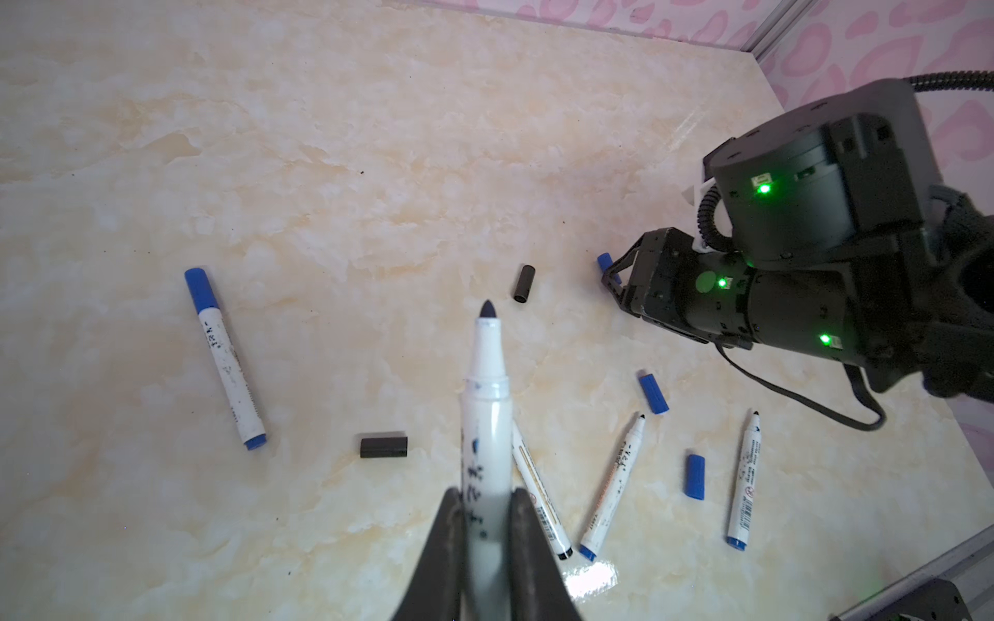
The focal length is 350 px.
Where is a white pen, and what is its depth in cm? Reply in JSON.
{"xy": [591, 542], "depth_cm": 27.1}
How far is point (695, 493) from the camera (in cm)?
31.0
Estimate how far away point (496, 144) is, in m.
0.400
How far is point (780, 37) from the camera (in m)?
0.615
